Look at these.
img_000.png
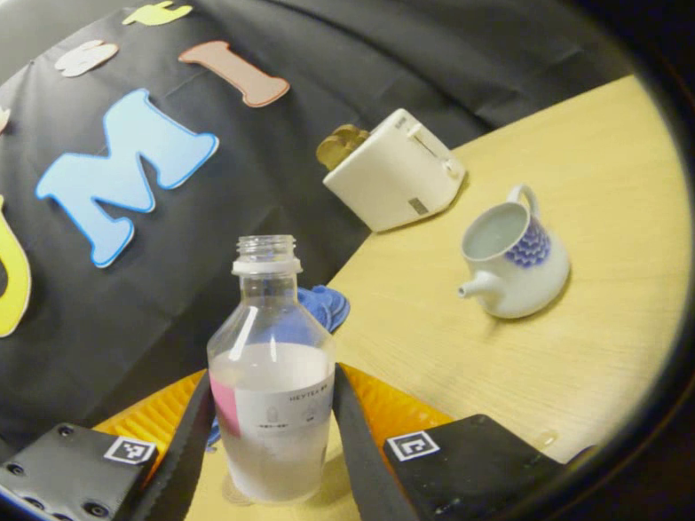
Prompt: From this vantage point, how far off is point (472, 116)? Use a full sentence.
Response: From the look of it, point (472, 116) is 22.6 in from the camera.

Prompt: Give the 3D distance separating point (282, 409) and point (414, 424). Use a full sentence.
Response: From point (282, 409) to point (414, 424) it is 2.1 in.

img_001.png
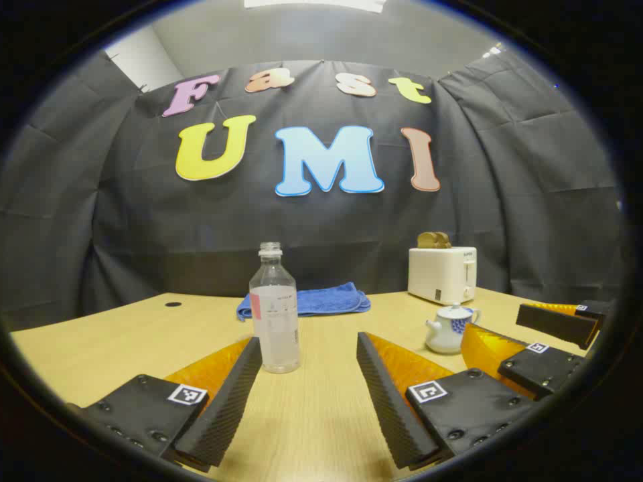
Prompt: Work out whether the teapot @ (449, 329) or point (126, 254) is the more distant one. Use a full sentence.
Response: Between point (126, 254) and the teapot @ (449, 329), the one that lies farther from the camera is point (126, 254).

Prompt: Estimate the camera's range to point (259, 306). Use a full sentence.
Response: The distance from the camera to point (259, 306) is 9.7 in.

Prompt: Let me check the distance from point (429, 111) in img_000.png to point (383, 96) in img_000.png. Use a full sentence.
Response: Point (383, 96) in img_000.png lies at a distance from point (429, 111) in img_000.png of about 5.2 in.

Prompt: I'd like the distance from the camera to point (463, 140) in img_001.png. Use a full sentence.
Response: Point (463, 140) in img_001.png is at a depth of 30.0 in.

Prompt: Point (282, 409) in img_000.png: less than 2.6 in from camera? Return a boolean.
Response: false

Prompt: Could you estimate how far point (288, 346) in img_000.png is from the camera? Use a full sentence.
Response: The distance between the lens and point (288, 346) in img_000.png is 4.3 in.

